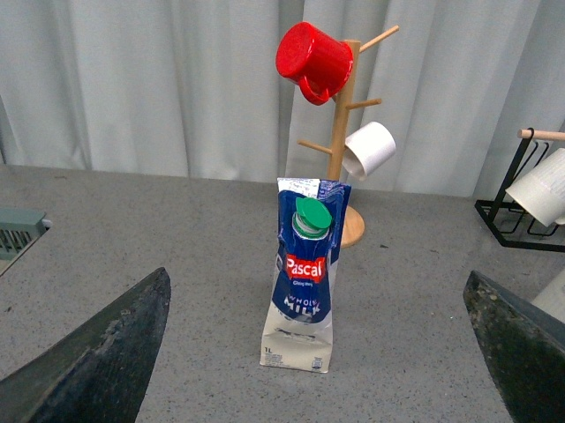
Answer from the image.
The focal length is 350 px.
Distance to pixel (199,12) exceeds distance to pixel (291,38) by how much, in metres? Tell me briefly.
Roughly 0.147 meters farther from the camera.
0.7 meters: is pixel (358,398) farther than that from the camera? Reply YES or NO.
NO
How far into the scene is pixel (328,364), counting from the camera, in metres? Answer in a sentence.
It's 0.365 meters away.
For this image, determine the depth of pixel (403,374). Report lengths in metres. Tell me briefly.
Roughly 0.378 meters.
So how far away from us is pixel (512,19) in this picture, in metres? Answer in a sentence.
It's roughly 0.535 meters from the lens.
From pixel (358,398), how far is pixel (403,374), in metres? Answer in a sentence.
They're about 0.060 meters apart.
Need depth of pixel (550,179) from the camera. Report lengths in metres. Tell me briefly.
Looks like 0.514 meters.
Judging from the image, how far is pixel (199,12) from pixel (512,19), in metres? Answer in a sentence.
They're about 0.487 meters apart.
